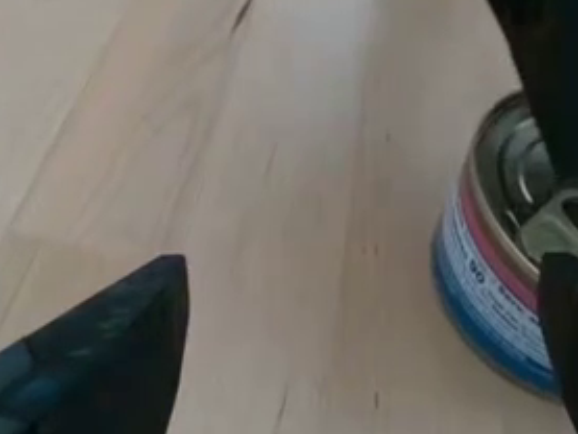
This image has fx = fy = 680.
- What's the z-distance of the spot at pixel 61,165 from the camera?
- roughly 0.208m
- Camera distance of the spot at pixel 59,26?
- roughly 0.246m
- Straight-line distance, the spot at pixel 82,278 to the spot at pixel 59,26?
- roughly 0.109m
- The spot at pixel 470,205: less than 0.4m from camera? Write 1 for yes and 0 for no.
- 1
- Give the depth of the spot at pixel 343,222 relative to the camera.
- roughly 0.215m
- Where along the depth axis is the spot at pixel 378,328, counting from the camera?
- roughly 0.194m
